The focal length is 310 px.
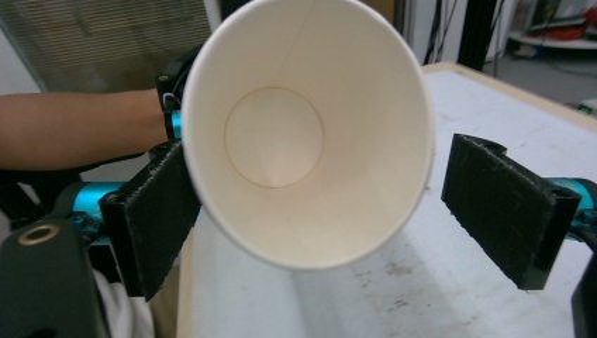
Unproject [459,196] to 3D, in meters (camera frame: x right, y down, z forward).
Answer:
(0.052, 0.009, 0.098)

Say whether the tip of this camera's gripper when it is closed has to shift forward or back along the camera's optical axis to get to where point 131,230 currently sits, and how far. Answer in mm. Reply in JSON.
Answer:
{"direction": "back", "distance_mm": 46}

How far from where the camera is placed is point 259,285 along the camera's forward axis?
0.265m

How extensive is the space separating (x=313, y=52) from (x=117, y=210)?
0.093m

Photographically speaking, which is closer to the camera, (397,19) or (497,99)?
(497,99)

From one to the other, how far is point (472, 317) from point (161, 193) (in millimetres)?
239

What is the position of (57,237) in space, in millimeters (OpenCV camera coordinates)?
(-49, 14, 62)

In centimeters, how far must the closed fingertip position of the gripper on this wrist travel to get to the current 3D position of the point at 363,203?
2.4

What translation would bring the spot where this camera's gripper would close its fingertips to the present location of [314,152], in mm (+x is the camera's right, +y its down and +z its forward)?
(0, -15, 45)

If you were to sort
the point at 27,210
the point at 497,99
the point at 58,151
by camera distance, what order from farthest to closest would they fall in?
the point at 27,210 → the point at 497,99 → the point at 58,151

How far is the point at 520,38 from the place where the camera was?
2.335 metres

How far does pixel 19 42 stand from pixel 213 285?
2.157 m

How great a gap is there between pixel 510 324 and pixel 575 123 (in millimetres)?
342

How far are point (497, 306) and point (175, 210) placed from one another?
0.815 feet

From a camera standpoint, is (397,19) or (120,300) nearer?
(120,300)

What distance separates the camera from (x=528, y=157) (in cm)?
36.2

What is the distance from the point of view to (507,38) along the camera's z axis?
2.381 m

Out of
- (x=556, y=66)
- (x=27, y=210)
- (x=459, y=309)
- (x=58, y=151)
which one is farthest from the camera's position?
(x=556, y=66)

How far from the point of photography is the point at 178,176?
8.6 cm

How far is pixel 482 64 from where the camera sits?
1.292 metres

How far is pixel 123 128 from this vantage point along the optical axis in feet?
1.099

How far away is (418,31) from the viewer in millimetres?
1853

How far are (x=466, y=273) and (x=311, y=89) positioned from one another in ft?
0.687

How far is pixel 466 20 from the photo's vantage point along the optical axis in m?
1.235

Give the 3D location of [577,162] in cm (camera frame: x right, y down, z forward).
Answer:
(31.7, -0.7, 34.4)

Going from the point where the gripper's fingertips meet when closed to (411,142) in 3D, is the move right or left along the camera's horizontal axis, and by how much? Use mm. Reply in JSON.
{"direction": "right", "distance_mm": 35}

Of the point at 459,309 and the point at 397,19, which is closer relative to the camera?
the point at 459,309
